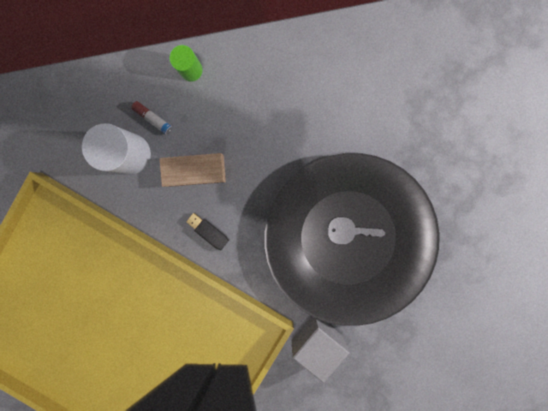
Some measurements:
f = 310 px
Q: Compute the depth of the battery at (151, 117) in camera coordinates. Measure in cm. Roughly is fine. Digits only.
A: 31
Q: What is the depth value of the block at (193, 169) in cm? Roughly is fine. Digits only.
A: 31
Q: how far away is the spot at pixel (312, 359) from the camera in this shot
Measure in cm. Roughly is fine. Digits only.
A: 29
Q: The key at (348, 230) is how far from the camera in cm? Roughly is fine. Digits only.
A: 32
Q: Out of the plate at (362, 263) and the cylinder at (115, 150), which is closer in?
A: cylinder
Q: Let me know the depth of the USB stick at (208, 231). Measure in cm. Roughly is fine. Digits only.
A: 32
